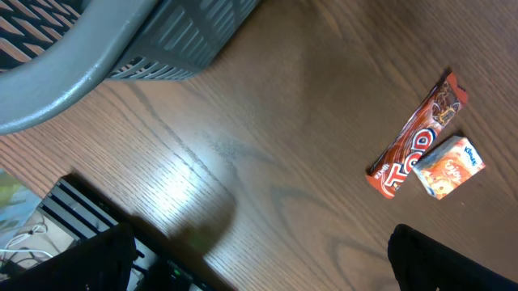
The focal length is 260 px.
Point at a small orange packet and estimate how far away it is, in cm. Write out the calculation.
Position in the image: (445, 169)
Edges: (423, 184), (473, 148)
Size in pixels = sqrt((473 - 423)^2 + (184 - 148)^2) = 62 px
True size ≈ 7.7 cm
Distance = focal length * true size / size in pixels = 260 * 7.7 / 62 = 32.3 cm
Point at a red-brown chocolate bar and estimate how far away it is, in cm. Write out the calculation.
Position in the image: (445, 101)
Edges: (376, 188), (457, 86)
Size in pixels = sqrt((457 - 376)^2 + (188 - 86)^2) = 130 px
True size ≈ 17.1 cm
Distance = focal length * true size / size in pixels = 260 * 17.1 / 130 = 34.2 cm
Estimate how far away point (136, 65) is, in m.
0.186
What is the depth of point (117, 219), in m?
0.364
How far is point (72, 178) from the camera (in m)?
0.366
